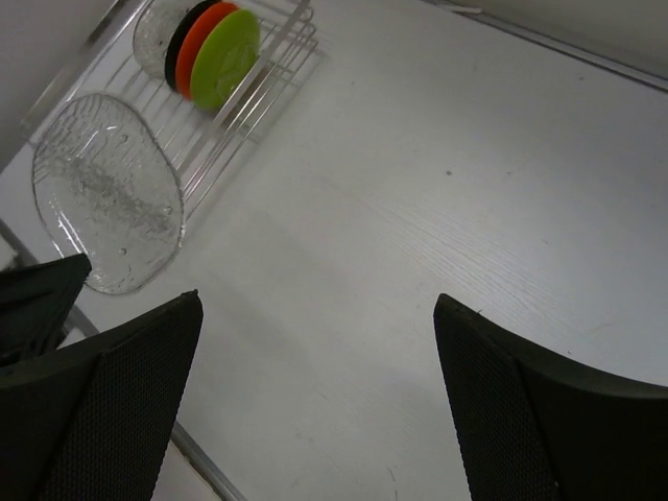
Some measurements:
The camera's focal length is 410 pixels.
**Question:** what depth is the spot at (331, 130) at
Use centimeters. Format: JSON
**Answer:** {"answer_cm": 59.9}

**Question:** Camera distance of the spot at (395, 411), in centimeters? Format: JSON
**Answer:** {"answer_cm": 47.5}

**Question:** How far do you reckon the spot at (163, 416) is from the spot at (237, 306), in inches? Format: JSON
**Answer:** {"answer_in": 18.0}

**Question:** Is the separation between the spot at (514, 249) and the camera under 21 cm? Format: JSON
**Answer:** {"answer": false}

